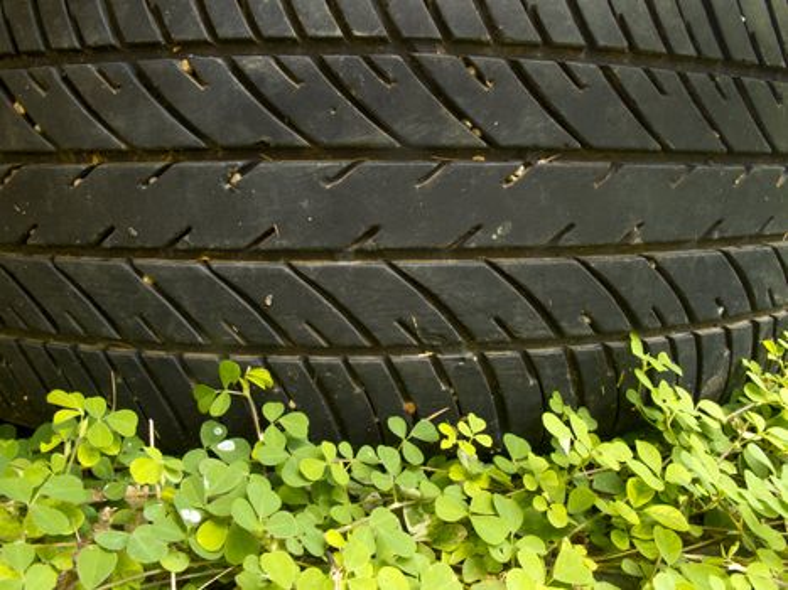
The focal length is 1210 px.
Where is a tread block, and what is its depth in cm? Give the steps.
Position in the image: (218, 98)
Opposite edges: (145, 61), (304, 145)
Apparent size = √((304 − 145)² + (145 − 61)²) = 180 px
Physical size ≈ 6.0 cm
Distance from the camera = focal length × physical size ÷ apparent size = 1210 × 6.0 ÷ 180 = 40.3 cm
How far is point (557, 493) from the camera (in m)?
0.41
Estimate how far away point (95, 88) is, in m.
0.41
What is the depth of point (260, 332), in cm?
41.9
